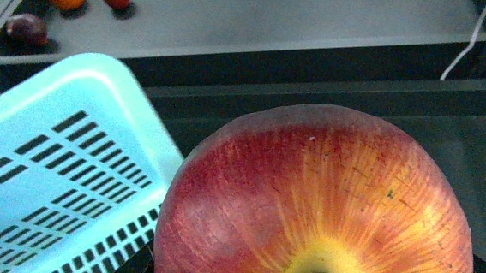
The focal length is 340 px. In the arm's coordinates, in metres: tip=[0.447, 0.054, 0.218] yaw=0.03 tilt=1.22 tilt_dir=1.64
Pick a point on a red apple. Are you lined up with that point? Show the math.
Red apple: at (313, 240)
Where the gripper would land if lowered vertically: (301, 242)
Error right in the picture ≈ 0.002 m
Error up in the picture ≈ -0.018 m
Picture right, in the arm's axes = (cos(yaw), sin(yaw)) = (cos(0.03), sin(0.03)) = (1.000, 0.030)
Picture up, in the arm's axes = (-sin(yaw), cos(yaw)) = (-0.030, 1.000)
Move = error right × picture right + error up × picture up = 0.002 × (1.000, 0.030) + (-0.018) × (-0.030, 1.000) = (0.003, -0.018) m
Target = tip + move = (0.447, 0.054) + (0.003, -0.018) = (0.450, 0.036) m
Length of the move = √(0.003² + (-0.018)²) = 0.018 m
Lined up (within 0.02 m)? 0.018 < 0.02, so yes
